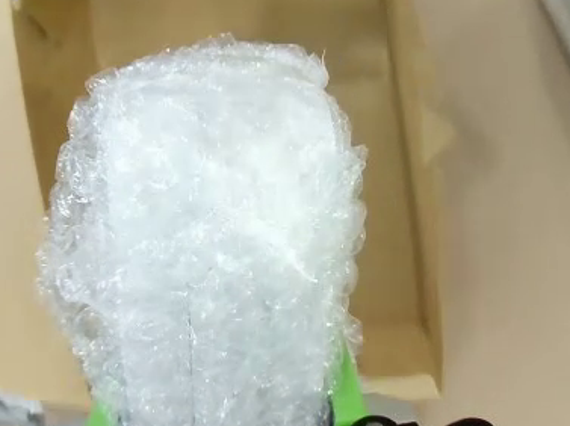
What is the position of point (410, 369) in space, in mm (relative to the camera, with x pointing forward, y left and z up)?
(256, -62, -75)

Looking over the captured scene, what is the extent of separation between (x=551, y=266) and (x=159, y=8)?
0.287 metres

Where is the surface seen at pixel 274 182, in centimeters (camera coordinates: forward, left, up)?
(9.9, 0.2, 0.6)

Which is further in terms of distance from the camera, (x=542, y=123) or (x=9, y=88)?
(x=542, y=123)

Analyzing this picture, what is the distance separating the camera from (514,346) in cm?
32.7

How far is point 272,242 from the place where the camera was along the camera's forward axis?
0.330ft

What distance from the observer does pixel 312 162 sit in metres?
0.101

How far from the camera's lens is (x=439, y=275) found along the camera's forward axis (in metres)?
0.252

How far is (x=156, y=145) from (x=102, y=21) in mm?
260

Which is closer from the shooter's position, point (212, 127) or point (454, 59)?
point (212, 127)

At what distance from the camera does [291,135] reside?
0.101m

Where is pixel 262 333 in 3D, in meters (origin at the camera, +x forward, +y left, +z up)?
(0.106, 0.004, -0.023)

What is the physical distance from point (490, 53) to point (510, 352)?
0.606ft

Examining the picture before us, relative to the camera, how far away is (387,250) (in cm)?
32.6

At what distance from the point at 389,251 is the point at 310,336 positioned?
0.736ft

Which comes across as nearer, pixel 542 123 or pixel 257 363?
pixel 257 363

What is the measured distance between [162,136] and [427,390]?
19.9 cm

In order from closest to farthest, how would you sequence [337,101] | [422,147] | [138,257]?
[138,257]
[422,147]
[337,101]

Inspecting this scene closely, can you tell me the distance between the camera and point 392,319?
334 mm

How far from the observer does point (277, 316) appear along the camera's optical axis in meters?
0.105

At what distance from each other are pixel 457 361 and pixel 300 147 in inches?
10.94

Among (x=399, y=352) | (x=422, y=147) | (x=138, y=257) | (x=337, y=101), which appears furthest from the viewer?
(x=337, y=101)

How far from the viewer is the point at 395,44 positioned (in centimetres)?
28.3
